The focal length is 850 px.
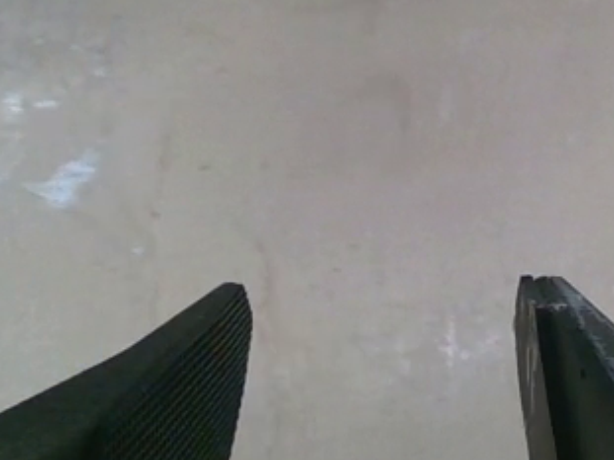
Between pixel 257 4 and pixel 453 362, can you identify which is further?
pixel 453 362

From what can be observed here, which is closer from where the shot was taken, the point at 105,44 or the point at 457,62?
the point at 105,44

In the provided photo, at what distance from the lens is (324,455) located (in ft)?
1.13

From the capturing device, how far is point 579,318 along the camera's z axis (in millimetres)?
120

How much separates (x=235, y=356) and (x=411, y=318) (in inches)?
8.25

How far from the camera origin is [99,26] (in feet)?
0.99

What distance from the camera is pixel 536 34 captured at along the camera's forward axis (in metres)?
0.33

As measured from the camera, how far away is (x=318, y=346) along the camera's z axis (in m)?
0.34

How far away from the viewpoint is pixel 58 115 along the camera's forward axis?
0.31m

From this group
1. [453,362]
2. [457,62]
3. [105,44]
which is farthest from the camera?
[453,362]

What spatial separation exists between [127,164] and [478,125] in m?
0.13

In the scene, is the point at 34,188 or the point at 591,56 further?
the point at 591,56

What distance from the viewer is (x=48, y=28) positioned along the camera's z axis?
30.0 centimetres

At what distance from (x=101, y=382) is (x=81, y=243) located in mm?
217

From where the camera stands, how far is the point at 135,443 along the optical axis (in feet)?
0.32

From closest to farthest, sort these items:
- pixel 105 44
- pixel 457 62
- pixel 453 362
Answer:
pixel 105 44, pixel 457 62, pixel 453 362

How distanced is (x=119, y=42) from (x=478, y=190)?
14.6cm

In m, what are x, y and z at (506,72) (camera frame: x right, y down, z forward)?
(0.080, -0.063, 0.328)

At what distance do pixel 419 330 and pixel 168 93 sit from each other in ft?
0.44

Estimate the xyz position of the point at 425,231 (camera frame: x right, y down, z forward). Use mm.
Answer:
(48, 0, 335)

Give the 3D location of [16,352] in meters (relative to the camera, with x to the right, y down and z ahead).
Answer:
(-0.099, 0.041, 0.319)

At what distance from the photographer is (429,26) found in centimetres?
32.0

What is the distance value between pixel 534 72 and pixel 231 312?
0.23 m
